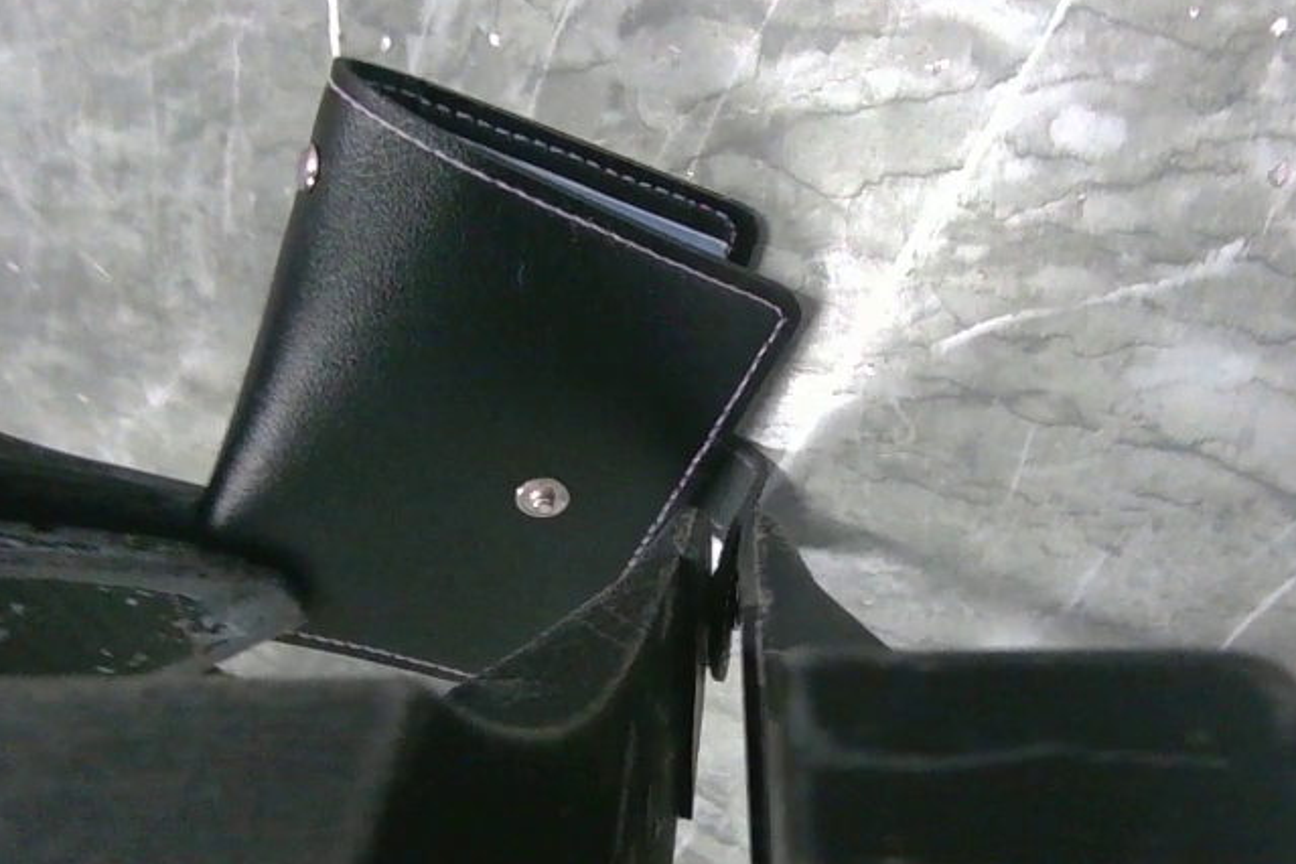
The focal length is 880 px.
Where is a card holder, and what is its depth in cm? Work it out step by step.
Position in the image: (528, 331)
Edge pixels: (261, 327), (700, 474)
Size in the image = sqrt((700 - 261)**2 + (474 - 327)**2) = 463 px
Physical size ~ 7.5 cm
Distance from the camera = focal length * physical size / size in the image = 880 * 7.5 / 463 = 14.3 cm
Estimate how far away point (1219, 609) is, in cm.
13.6
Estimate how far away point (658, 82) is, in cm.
15.3
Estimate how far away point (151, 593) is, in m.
0.144
